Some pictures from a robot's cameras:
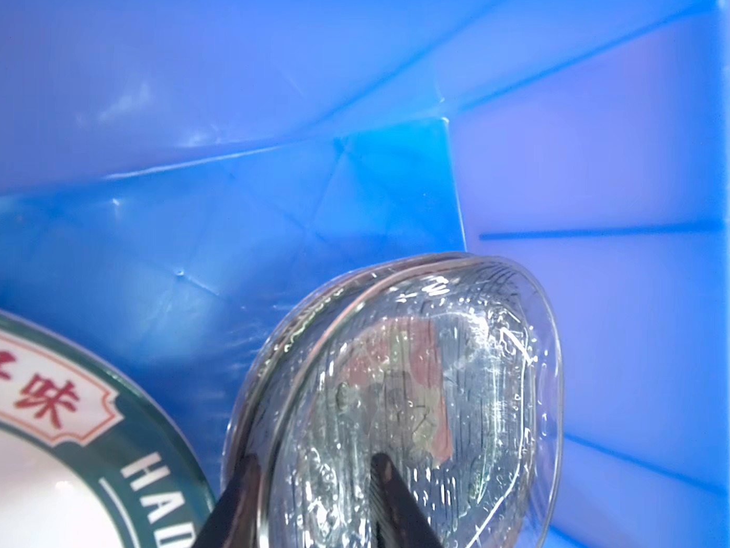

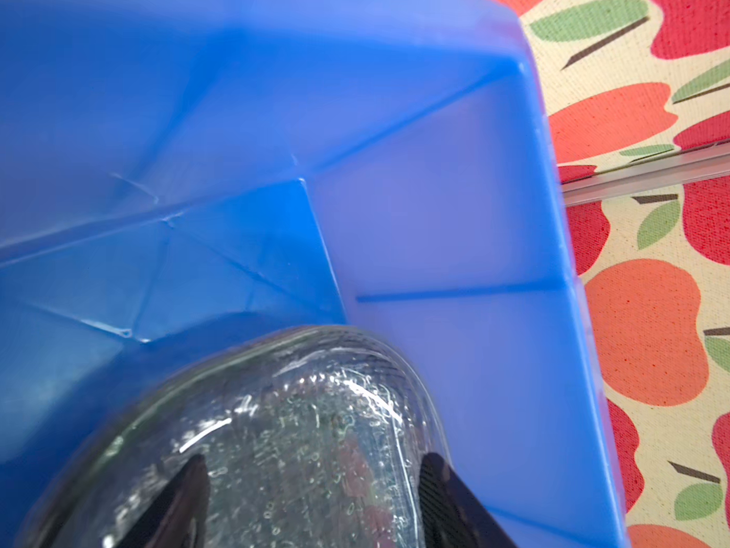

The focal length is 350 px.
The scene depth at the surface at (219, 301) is 0.122 m.
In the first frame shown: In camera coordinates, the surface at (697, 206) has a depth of 0.131 m.
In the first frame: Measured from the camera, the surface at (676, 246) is 0.137 m away.
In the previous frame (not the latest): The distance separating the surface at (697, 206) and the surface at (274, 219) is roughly 0.141 m.
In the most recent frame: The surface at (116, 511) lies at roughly 0.079 m from the camera.
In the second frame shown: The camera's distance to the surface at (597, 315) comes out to 0.583 m.
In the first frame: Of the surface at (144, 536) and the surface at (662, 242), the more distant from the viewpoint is the surface at (662, 242).
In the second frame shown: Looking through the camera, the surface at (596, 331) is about 0.585 m away.
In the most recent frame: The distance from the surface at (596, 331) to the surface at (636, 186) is 0.201 m.
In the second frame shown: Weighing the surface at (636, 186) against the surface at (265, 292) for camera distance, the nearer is the surface at (265, 292).
